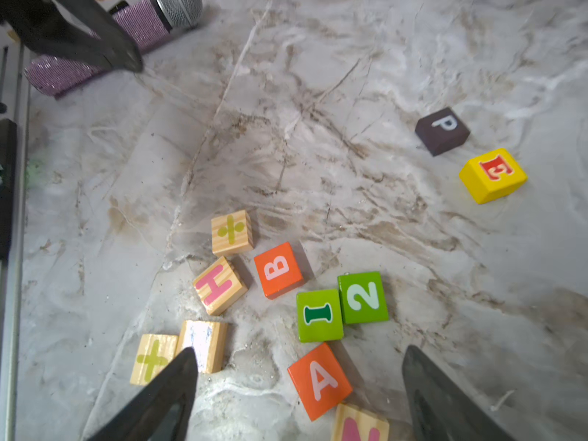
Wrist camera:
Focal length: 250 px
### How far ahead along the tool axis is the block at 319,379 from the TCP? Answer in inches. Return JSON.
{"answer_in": 1.2}

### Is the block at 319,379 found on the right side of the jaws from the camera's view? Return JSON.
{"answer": true}

